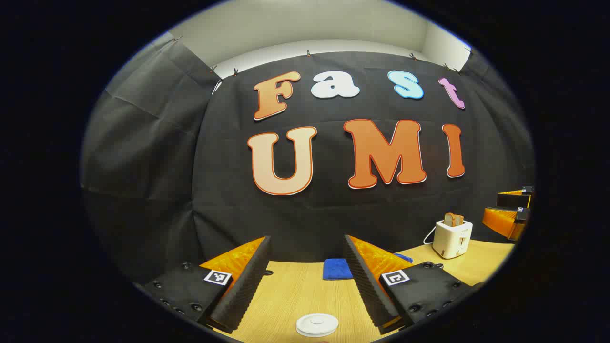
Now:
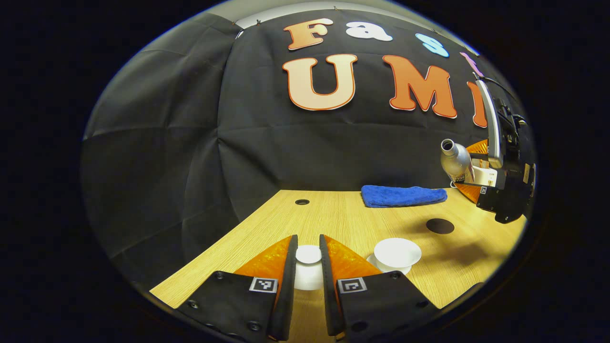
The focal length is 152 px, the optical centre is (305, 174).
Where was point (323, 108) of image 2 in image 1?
[283, 193]
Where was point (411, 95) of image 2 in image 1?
[373, 169]
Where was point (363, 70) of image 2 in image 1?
[322, 146]
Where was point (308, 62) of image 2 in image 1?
[269, 138]
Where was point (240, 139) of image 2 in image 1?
[211, 214]
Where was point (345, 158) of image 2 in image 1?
[306, 237]
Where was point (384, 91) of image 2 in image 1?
[343, 169]
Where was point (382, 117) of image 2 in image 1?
[341, 197]
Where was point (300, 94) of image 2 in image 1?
[262, 176]
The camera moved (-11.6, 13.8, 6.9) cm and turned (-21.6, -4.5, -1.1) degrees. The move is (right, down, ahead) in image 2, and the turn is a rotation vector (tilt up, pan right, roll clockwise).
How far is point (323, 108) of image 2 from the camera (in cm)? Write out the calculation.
Same point in image 1: (283, 193)
Lens distortion: too large to triangulate
Estimated depth: about 56.7 cm
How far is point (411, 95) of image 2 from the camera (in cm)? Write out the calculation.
Same point in image 1: (373, 169)
Lens distortion: too large to triangulate
Estimated depth: about 42.8 cm
